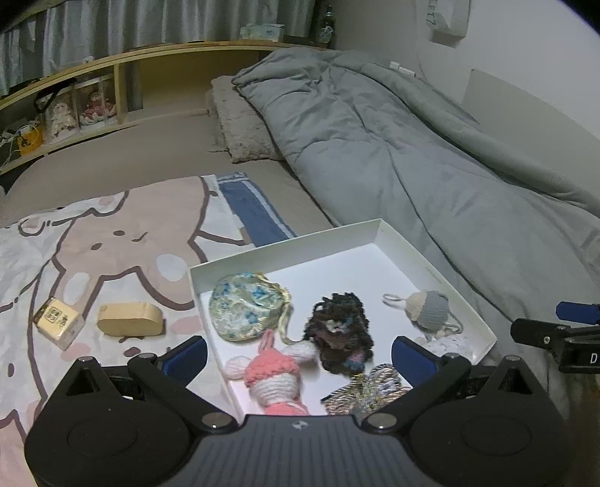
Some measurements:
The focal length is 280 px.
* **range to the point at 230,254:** 0.409 m.
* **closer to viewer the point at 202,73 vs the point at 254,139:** The point at 254,139.
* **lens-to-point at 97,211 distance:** 0.447 m.
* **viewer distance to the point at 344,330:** 0.277 m.
